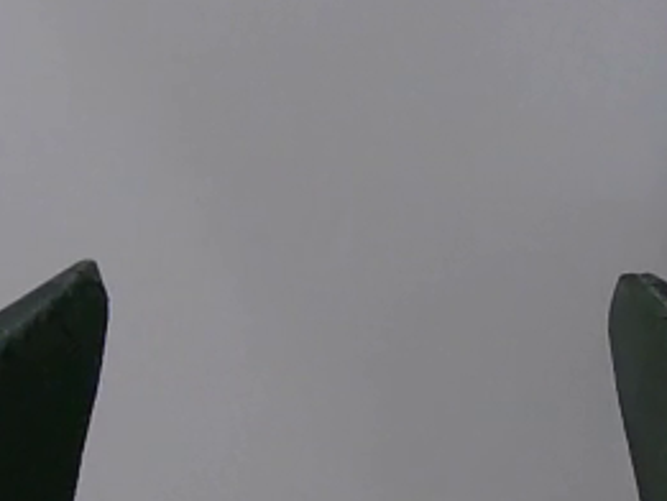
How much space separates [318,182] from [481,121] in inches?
3.40

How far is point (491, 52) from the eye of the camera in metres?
0.49

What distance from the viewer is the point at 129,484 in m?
0.49

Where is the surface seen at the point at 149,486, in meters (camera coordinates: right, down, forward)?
(-0.086, 0.110, 0.487)

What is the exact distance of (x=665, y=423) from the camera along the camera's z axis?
12.2 centimetres

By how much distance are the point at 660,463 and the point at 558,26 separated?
0.40 metres

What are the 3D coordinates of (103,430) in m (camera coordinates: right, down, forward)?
(-0.106, 0.083, 0.483)

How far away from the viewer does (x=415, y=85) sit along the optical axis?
1.595 ft

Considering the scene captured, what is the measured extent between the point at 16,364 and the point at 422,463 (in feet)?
1.33

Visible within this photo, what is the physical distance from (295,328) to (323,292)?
22mm

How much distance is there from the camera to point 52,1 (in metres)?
0.47

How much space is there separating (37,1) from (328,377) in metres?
0.22

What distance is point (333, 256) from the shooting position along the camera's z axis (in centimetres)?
48.8

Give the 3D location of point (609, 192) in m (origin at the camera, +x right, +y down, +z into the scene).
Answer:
(0.140, -0.029, 0.500)

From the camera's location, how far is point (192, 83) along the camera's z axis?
1.559 ft

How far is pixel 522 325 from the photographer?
500 millimetres

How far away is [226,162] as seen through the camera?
0.48 meters

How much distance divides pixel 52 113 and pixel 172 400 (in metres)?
0.14
